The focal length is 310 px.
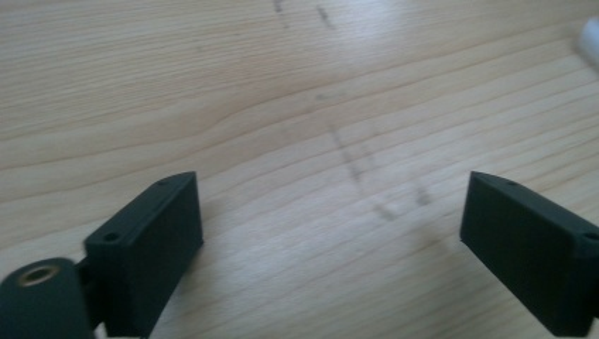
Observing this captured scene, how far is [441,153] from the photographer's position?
12.7 cm

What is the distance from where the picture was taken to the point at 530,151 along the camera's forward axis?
131mm

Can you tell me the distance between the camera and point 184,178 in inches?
3.31

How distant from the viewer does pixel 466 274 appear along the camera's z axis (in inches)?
4.21

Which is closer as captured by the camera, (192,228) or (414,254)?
(192,228)

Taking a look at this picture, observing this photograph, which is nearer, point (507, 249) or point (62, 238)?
point (507, 249)

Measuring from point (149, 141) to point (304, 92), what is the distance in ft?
0.220

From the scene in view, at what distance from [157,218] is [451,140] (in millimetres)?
117

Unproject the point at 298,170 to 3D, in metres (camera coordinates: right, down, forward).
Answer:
(0.000, 0.000, 0.119)

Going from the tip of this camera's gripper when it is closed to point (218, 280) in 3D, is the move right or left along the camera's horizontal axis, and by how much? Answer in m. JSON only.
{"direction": "left", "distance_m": 0.036}

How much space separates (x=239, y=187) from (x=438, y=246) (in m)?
0.076

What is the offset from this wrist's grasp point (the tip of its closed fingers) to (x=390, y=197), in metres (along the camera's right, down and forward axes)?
(0.025, 0.003, 0.004)

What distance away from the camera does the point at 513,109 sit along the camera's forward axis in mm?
141

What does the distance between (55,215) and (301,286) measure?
8.8 cm

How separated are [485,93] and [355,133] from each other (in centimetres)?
6.9

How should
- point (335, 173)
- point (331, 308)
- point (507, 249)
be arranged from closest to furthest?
point (507, 249) → point (331, 308) → point (335, 173)

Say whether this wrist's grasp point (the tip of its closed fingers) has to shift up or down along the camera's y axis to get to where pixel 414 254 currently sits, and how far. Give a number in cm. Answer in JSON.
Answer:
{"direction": "down", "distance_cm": 2.3}

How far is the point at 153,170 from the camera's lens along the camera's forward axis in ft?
0.375

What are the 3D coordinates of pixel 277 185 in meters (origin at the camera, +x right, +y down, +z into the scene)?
(-0.008, 0.006, 0.116)

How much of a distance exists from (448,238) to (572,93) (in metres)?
0.106

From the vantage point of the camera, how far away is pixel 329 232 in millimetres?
110

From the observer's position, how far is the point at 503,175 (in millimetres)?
125

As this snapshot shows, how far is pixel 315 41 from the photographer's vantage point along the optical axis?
14.9 centimetres

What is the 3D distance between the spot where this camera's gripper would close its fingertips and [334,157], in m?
0.016

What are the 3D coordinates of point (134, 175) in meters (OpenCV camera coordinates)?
(-0.061, 0.002, 0.113)

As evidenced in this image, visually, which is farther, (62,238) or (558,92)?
(558,92)

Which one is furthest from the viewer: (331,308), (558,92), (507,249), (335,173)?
(558,92)
